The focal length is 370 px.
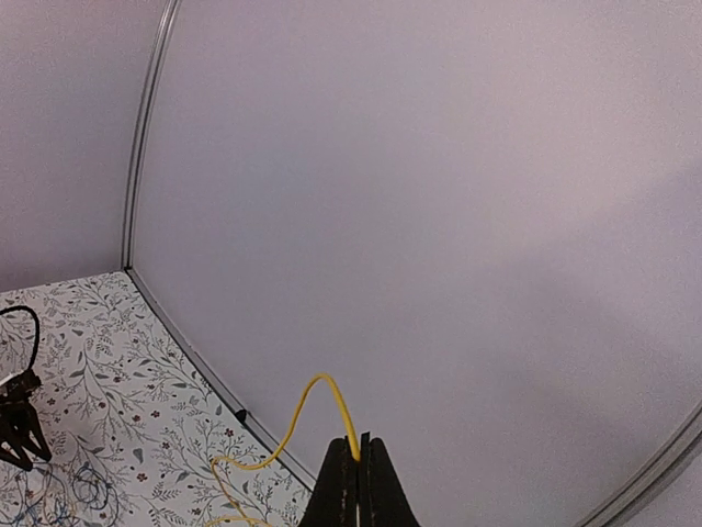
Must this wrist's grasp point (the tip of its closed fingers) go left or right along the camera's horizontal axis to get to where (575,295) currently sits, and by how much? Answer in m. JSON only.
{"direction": "right", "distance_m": 0.225}

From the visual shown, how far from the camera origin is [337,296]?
20.53 inches

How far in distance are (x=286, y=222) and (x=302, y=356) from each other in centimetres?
21.3

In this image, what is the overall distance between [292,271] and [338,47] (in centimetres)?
33.7

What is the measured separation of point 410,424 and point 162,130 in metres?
0.817

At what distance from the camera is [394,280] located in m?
0.462

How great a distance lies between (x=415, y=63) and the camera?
0.402 metres

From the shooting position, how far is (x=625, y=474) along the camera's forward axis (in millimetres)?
303

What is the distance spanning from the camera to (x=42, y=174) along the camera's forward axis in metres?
0.681

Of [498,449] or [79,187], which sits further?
[79,187]

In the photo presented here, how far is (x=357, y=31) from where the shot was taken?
17.37 inches

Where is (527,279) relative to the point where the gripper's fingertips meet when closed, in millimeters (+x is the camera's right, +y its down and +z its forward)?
(182, -33, 270)

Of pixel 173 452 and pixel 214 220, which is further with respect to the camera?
pixel 214 220

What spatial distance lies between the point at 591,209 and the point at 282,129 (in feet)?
1.440

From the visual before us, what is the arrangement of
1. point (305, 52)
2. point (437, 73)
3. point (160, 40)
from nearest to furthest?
point (437, 73)
point (305, 52)
point (160, 40)

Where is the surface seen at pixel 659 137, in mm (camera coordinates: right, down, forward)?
(293, -118, 259)

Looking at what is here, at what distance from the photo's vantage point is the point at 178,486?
0.491 m

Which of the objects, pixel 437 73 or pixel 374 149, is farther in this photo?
pixel 374 149

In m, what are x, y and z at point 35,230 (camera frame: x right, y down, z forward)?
(-0.818, -0.081, 0.724)

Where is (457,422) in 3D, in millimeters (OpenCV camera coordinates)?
(134, 203, 432)

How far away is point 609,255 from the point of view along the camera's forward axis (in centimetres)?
30.8

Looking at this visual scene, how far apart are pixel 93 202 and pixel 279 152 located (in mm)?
646

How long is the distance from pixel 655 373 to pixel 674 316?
0.063 metres

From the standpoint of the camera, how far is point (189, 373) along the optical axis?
0.726 meters

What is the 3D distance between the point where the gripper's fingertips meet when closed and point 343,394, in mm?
472

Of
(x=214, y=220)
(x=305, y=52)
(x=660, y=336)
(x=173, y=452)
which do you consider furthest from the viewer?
(x=214, y=220)

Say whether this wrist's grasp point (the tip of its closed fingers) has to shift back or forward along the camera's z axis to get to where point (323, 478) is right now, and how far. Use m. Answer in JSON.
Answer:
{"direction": "back", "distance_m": 0.022}
